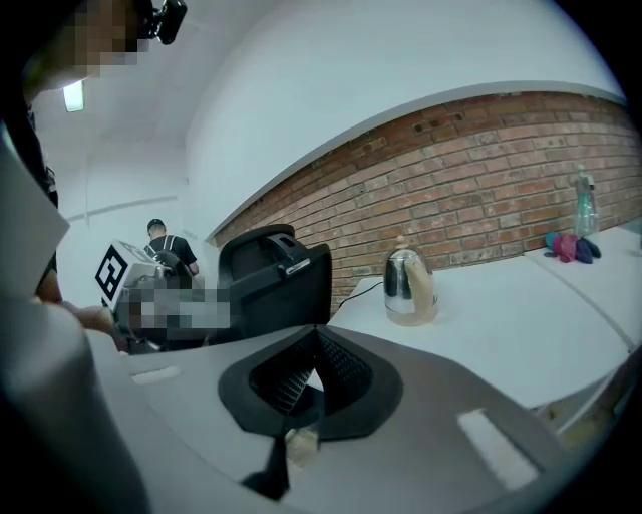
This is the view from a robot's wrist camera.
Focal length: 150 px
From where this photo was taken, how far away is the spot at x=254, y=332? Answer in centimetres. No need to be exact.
That's 34 centimetres.

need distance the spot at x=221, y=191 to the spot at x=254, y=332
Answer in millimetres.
~1349 millimetres

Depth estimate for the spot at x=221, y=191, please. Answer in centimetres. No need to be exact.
Estimated at 119 centimetres.

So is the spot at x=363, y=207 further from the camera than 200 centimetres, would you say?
Nope

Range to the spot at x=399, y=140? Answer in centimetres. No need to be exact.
It's 54 centimetres away.

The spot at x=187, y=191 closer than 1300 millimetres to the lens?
Nope

